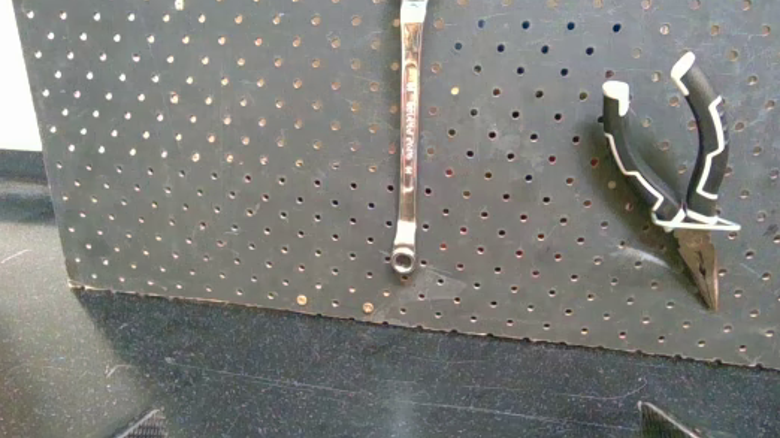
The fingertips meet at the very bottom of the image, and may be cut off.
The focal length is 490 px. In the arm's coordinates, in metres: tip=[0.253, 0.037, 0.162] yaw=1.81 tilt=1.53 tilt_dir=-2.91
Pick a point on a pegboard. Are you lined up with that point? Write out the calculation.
Pegboard: pixel (215, 93)
Going straight down, the gripper lands: below the picture
Error right in the picture ~ -0.138 m
Error up in the picture ~ 0.273 m
Picture right, in the arm's axes = (cos(yaw), sin(yaw)) = (cos(1.81), sin(1.81)) = (-0.237, 0.972)
Picture up, in the arm's axes = (-sin(yaw), cos(yaw)) = (-0.972, -0.237)
Move = error right * picture right + error up * picture up = -0.138 * (-0.237, 0.972) + 0.273 * (-0.972, -0.237) = (-0.233, -0.199) m
New position = tip + move = (0.253, 0.037) + (-0.233, -0.199) = (0.020, -0.162) m
Distance to move = sqrt((-0.233)**2 + (-0.199)**2) = 0.306 m
Lined up (within 0.02 m)? 0.306 >= 0.02, so no
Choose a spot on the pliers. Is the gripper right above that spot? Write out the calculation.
Pliers: pixel (688, 216)
Going straight down, the gripper lands: below the picture
Error right in the picture ~ 0.169 m
Error up in the picture ~ 0.212 m
Picture right, in the arm's axes = (cos(yaw), sin(yaw)) = (cos(1.81), sin(1.81)) = (-0.237, 0.972)
Picture up, in the arm's axes = (-sin(yaw), cos(yaw)) = (-0.972, -0.237)
Move = error right * picture right + error up * picture up = 0.169 * (-0.237, 0.972) + 0.212 * (-0.972, -0.237) = (-0.246, 0.114) m
New position = tip + move = (0.253, 0.037) + (-0.246, 0.114) = (0.007, 0.151) m
Distance to move = sqrt((-0.246)**2 + 0.114**2) = 0.271 m
Lined up (within 0.02 m)? 0.271 >= 0.02, so no
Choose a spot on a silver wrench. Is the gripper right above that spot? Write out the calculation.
Silver wrench: pixel (408, 91)
Going straight down, the gripper lands: below the picture
Error right in the picture ~ -0.005 m
Error up in the picture ~ 0.247 m
Picture right, in the arm's axes = (cos(yaw), sin(yaw)) = (cos(1.81), sin(1.81)) = (-0.237, 0.972)
Picture up, in the arm's axes = (-sin(yaw), cos(yaw)) = (-0.972, -0.237)
Move = error right * picture right + error up * picture up = -0.005 * (-0.237, 0.972) + 0.247 * (-0.972, -0.237) = (-0.239, -0.063) m
New position = tip + move = (0.253, 0.037) + (-0.239, -0.063) = (0.014, -0.026) m
Distance to move = sqrt((-0.239)**2 + (-0.063)**2) = 0.247 m
Lined up (within 0.02 m)? 0.247 >= 0.02, so no
